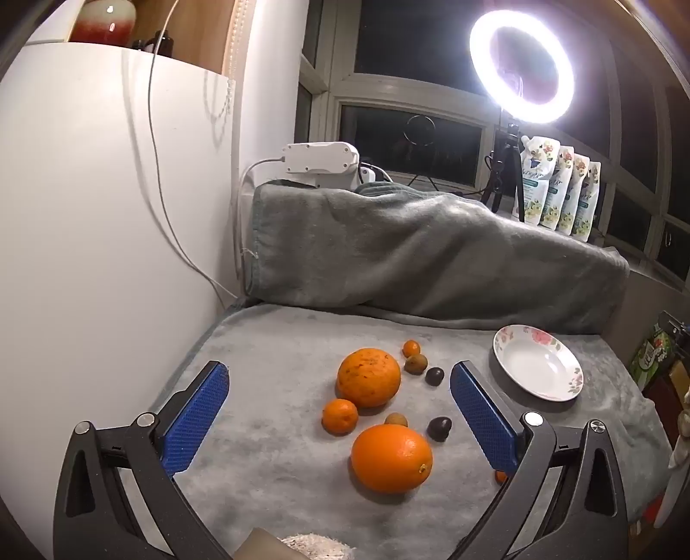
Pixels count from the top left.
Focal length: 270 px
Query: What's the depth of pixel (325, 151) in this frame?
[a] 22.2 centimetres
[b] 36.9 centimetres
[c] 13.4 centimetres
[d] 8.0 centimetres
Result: [b] 36.9 centimetres
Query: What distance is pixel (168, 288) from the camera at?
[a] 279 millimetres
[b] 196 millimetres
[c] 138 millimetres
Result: [a] 279 millimetres
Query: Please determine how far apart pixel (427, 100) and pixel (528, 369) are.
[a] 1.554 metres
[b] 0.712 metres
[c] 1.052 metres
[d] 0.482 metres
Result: [c] 1.052 metres
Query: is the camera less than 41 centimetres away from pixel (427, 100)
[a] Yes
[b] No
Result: [b] No
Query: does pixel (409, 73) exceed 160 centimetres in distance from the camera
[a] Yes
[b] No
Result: [b] No
